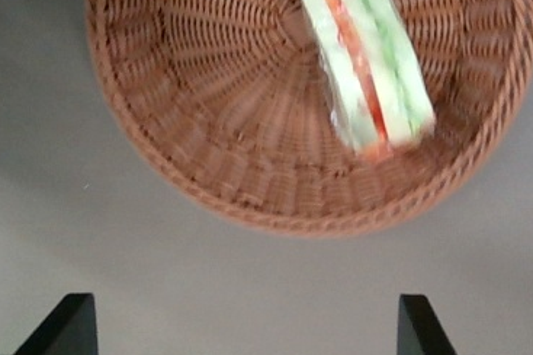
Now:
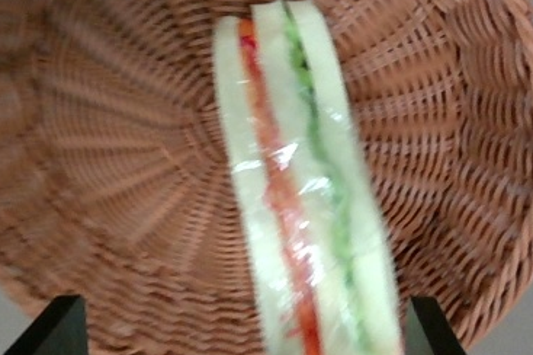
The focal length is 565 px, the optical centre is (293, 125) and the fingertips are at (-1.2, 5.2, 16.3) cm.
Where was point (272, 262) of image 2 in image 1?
[347, 73]
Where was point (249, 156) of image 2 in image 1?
[323, 17]
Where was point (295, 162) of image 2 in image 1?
[353, 15]
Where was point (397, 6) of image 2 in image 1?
out of view
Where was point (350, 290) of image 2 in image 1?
[398, 84]
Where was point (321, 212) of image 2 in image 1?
[374, 42]
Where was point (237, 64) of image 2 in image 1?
out of view
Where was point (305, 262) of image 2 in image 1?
[368, 71]
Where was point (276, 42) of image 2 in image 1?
out of view
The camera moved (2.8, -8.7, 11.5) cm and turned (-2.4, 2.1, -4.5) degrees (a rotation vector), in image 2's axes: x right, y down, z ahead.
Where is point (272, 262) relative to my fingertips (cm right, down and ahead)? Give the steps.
Match in image 1: (347, 73)
Lens distortion: small
Corrected for the turn = (347, 73) rotated by (2.4, -2.1, 4.5) degrees = (331, 53)
Disparity in y = 53 - 262 = -209 px
Pixels from centre = 53 - 125 = -72 px
Depth = (focal length * move down - pixels from centre * move ahead) / disparity = (565 * (-8.7) - (-72) * 11.5) / (-209) = (-4915.5 - (-828)) / (-209) = -4087.5 / (-209) = 19.6 cm
Right of the camera = (x - centre x) * depth / focal length = (272 - 293) * 19.6 / 565 = -0.7 cm
Down from the camera = (y - centre y) * depth / focal length = (262 - 125) * 19.6 / 565 = 4.8 cm
Offset = (right, down, depth) - fingertips = (-0.7, 4.8, 19.6) - (-1.2, 5.2, 16.3) = (0.5, -0.4, 3.3) cm
If I closed now, would that point be between the fingertips? no
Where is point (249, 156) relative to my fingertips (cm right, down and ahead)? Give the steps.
Match in image 1: (323, 17)
Lens distortion: small
Corrected for the turn = (323, 17) rotated by (2.4, -2.1, 4.5) degrees = (312, -6)
Disparity in y = -6 - 156 = -162 px
Pixels from centre = -6 - 125 = -131 px
Depth = (focal length * move down - pixels from centre * move ahead) / disparity = (565 * (-8.7) - (-131) * 11.5) / (-162) = (-4915.5 - (-1506.5)) / (-162) = -3409 / (-162) = 21.0 cm
Right of the camera = (x - centre x) * depth / focal length = (249 - 293) * 21.0 / 565 = -1.6 cm
Down from the camera = (y - centre y) * depth / focal length = (156 - 125) * 21.0 / 565 = 1.2 cm
Offset = (right, down, depth) - fingertips = (-1.6, 1.2, 21.0) - (-1.2, 5.2, 16.3) = (-0.4, -4.0, 4.7) cm
If I closed now, would that point be between the fingertips? no
